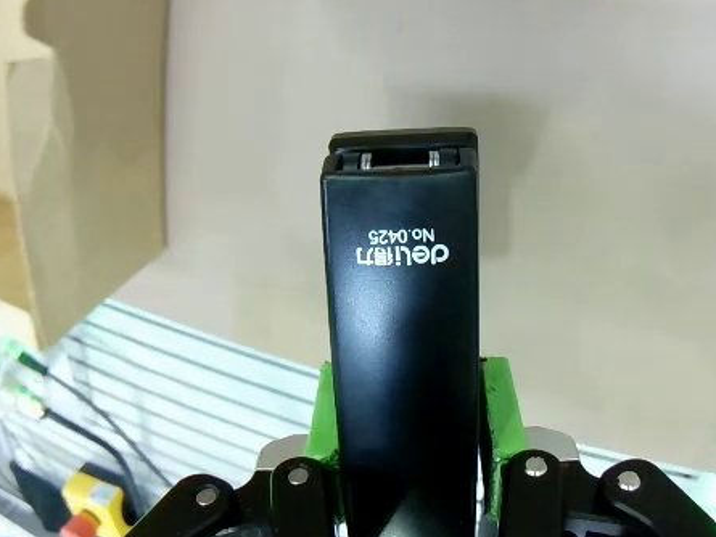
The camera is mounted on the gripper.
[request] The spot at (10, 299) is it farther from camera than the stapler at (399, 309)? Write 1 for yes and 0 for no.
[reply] 1
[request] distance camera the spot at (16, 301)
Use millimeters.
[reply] I'd say 196 millimeters.
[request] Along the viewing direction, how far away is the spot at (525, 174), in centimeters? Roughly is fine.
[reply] That's 20 centimeters.
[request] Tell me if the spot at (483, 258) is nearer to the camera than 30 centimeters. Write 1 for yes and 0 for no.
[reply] 1
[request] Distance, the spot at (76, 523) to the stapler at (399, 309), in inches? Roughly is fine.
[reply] 26 inches or so.
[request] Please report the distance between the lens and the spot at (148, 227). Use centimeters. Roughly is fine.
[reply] I'd estimate 24 centimeters.
